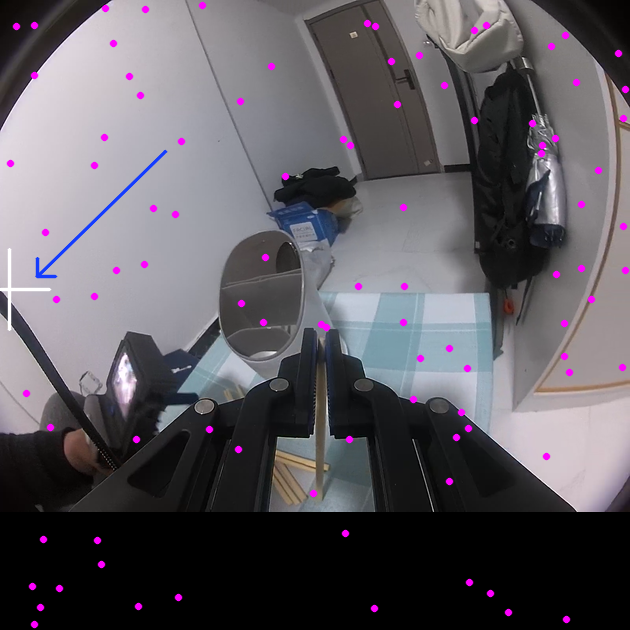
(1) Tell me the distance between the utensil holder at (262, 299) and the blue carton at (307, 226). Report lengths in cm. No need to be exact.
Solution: Estimated: 123 cm.
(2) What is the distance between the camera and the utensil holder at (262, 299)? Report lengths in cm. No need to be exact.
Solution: Looks like 26 cm.
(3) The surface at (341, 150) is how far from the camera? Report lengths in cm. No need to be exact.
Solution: That's 228 cm.
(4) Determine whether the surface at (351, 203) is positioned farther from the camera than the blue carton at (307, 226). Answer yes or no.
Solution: Yes.
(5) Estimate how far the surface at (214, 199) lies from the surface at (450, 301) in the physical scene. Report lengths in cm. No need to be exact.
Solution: approx 115 cm
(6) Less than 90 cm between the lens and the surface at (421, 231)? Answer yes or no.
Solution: No.
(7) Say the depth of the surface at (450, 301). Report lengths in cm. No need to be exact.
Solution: I'd estimate 31 cm.
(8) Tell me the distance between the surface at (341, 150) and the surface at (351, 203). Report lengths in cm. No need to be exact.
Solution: 90 cm
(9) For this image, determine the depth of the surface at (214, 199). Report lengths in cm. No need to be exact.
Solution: Somewhere near 110 cm.
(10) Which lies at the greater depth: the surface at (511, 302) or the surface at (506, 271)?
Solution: The surface at (511, 302).
